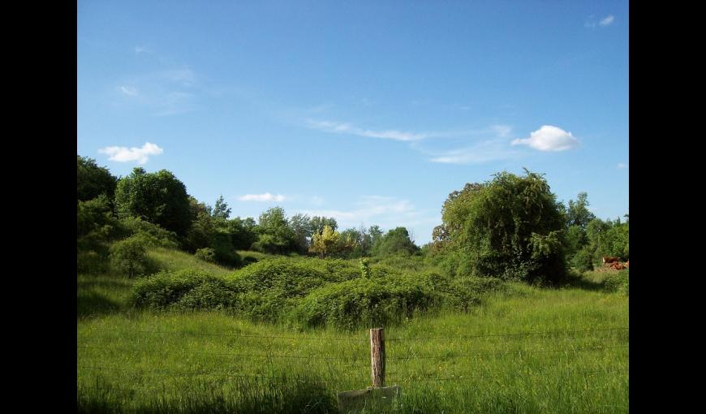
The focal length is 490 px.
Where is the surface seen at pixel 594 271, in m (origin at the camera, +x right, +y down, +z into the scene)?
(13.79, 3.69, 28.08)

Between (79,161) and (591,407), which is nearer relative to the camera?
(591,407)

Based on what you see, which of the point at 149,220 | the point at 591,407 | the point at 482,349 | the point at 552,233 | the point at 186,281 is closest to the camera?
the point at 591,407

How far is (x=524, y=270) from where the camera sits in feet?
71.5

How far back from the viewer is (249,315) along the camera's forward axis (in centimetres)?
1322

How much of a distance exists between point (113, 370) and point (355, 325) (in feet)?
19.4

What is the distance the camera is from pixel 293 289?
1539 centimetres

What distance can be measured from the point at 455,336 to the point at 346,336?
7.78 ft

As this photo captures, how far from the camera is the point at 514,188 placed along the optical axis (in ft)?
76.4

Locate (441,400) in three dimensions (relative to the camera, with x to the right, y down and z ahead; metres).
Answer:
(0.96, 2.08, 5.29)

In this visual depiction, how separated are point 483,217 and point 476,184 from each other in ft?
47.7

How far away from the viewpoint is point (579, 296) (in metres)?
17.5

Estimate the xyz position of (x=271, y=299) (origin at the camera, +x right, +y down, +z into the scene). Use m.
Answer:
(-2.29, 2.61, 13.78)

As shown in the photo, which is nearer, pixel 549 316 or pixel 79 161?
pixel 549 316

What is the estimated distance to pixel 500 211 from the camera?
2286cm

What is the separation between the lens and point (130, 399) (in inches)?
225

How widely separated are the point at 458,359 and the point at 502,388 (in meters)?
2.37

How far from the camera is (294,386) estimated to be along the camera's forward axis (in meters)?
5.62

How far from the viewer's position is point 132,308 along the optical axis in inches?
522

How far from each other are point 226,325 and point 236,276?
4569 mm

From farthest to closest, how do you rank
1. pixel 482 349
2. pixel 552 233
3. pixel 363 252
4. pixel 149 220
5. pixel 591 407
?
pixel 363 252
pixel 149 220
pixel 552 233
pixel 482 349
pixel 591 407

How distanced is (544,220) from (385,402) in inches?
775

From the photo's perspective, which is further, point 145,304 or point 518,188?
point 518,188
